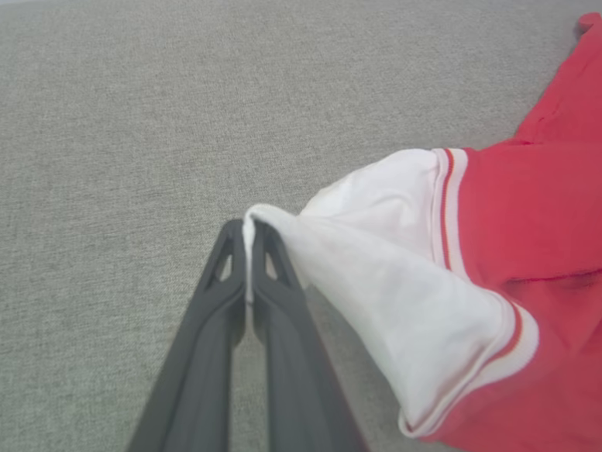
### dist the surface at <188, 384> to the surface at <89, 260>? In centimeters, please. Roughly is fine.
~14 centimeters.

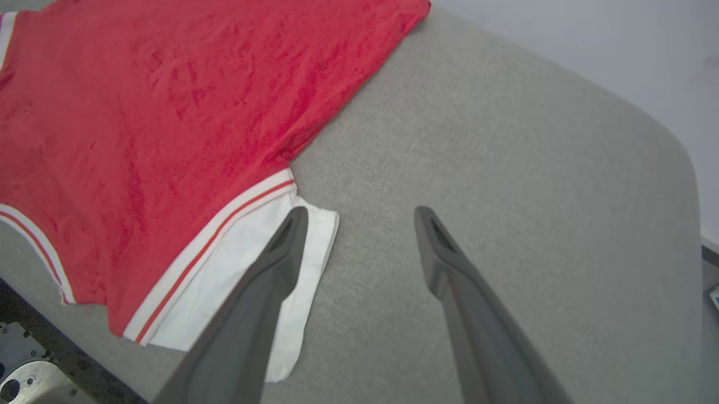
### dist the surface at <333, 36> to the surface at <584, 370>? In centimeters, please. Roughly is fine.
~38 centimeters.

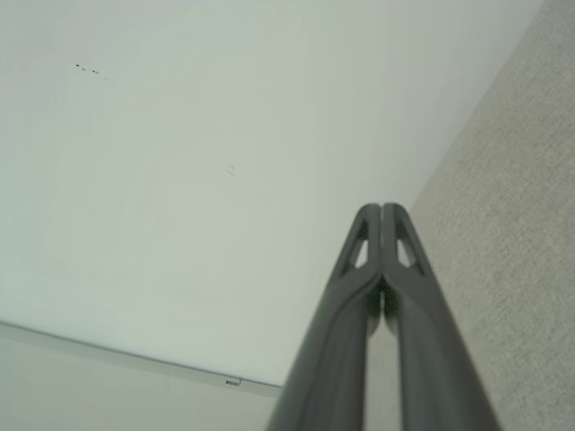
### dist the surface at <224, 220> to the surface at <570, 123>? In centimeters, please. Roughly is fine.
~67 centimeters.

